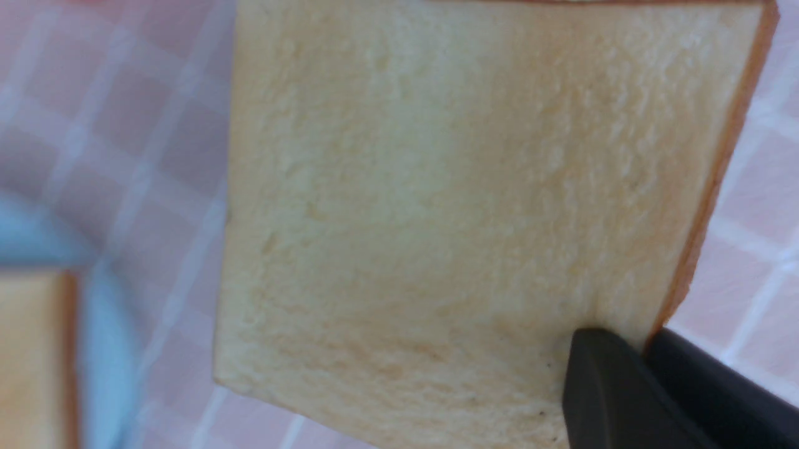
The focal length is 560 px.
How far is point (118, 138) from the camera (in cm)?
27.4
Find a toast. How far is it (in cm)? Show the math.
Pixel: (474, 188)
Edges: (226, 224), (706, 224)
Size in pixels = 706 - 226 = 480 px
Physical size: about 9.6 cm
Depth = focal length * physical size / size in pixels = 560 * 9.6 / 480 = 11.2 cm
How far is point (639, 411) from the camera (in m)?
0.089
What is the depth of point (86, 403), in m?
0.272
